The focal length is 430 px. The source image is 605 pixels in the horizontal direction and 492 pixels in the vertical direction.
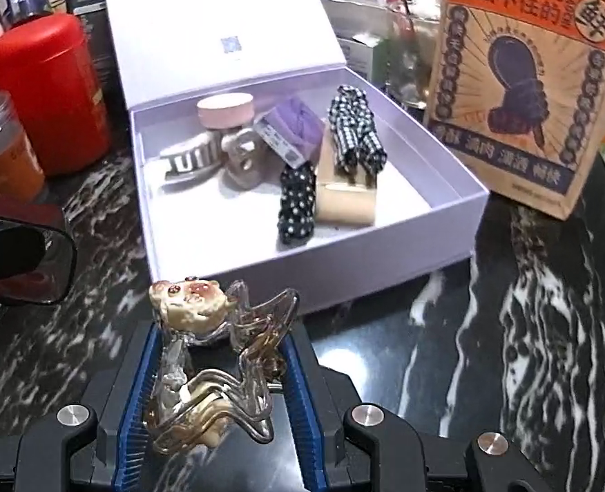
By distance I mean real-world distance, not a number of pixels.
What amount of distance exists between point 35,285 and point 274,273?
0.129 meters

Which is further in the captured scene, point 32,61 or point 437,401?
point 32,61

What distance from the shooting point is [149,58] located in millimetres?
361

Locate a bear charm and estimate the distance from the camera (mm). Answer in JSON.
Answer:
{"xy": [208, 358], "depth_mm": 233}

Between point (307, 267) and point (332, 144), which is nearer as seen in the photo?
point (307, 267)

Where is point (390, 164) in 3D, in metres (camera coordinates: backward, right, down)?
(-0.378, 0.082, -0.072)

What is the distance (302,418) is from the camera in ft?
0.284

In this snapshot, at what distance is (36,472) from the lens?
56 millimetres

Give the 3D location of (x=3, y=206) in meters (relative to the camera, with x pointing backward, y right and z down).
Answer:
(-0.132, -0.113, -0.014)

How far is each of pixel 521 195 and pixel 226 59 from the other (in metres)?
0.301

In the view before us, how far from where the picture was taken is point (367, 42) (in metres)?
0.425

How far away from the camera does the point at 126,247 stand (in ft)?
1.034

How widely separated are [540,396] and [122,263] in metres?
0.310

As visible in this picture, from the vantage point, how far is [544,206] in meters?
0.331

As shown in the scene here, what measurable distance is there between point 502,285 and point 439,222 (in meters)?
0.076

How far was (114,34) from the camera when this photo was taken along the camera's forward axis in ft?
1.163

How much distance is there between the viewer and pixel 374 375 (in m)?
0.243

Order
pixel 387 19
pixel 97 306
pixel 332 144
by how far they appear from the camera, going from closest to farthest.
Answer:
pixel 97 306, pixel 332 144, pixel 387 19
